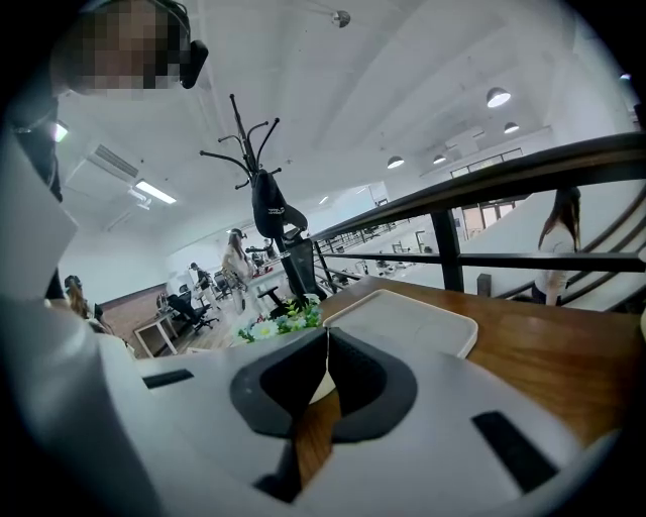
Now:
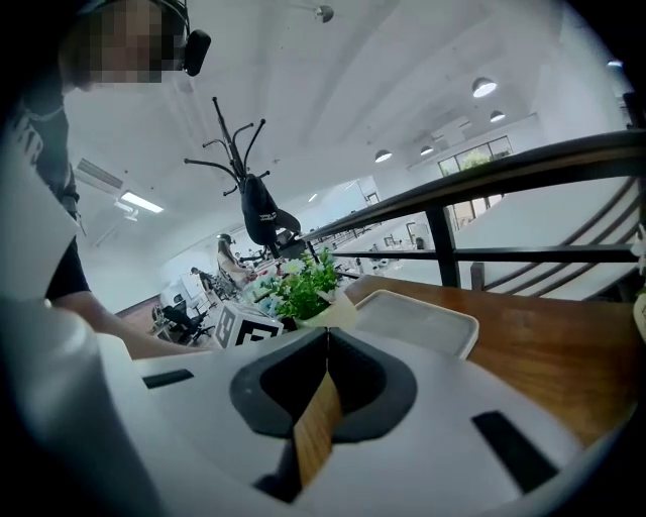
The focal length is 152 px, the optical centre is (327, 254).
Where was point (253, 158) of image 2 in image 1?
[267, 155]
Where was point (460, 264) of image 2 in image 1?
[464, 268]
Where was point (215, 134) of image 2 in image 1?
[231, 130]
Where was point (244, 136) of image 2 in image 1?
[259, 133]
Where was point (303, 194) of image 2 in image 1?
[314, 196]
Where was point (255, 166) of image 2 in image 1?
[269, 163]
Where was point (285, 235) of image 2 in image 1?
[292, 232]
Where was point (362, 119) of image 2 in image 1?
[377, 125]
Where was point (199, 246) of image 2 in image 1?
[208, 240]
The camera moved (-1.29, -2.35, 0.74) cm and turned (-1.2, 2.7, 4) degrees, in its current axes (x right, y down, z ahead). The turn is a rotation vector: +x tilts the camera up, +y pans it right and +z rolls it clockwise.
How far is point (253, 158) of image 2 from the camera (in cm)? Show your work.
In image 1: (267, 155)
Lens distortion: too large to triangulate
Estimated depth ≈ 315.4 cm
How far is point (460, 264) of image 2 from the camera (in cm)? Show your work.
In image 1: (464, 268)
Lens distortion: too large to triangulate
Estimated depth ≈ 41.4 cm
